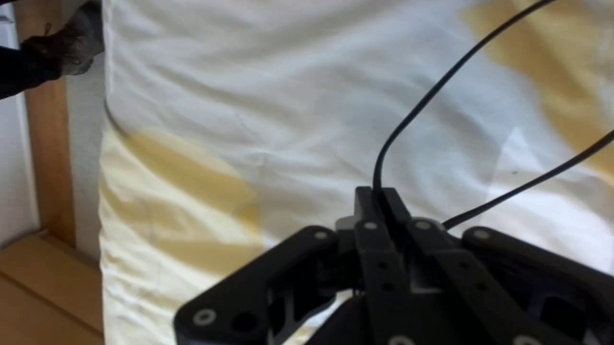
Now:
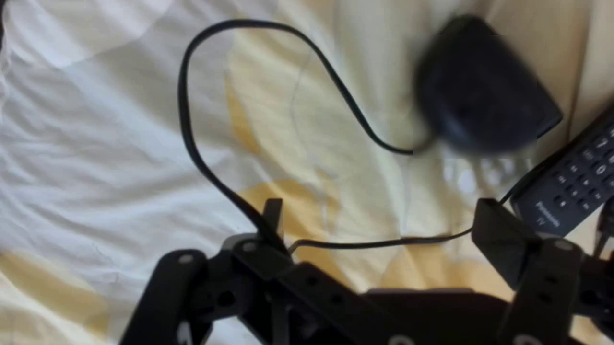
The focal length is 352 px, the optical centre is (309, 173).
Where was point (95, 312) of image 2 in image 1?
[242, 201]
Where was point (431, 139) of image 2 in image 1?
out of view
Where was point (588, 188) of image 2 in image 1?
out of view
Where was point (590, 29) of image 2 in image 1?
out of view
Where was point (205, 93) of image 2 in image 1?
out of view
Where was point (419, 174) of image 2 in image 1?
out of view
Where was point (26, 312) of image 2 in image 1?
[163, 201]
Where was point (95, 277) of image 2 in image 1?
[240, 159]
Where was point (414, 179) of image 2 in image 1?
out of view
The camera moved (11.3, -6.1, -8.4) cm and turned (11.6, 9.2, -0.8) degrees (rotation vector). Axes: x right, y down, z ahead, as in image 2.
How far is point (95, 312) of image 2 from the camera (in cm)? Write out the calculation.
Same point in image 1: (242, 201)
Lens distortion: small
Without the rotation = (242, 201) rotated by (-11.6, -9.2, 0.8) degrees = (176, 277)
Shift in x = 176 − 95 = 81 px
Pixels from centre = 176 − 309 = -133 px
Depth = (focal length × move right − pixels from centre × move ahead) / shift = (352 × 11.3 − (-133) × (-8.4)) / 81 = (3977.6 − 1117.2) / 81 = 2860.4 / 81 = 35.3 cm
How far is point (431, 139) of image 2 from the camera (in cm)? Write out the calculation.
Same point in image 1: out of view, so can't triangulate
Estimated depth ≈ 27.5 cm
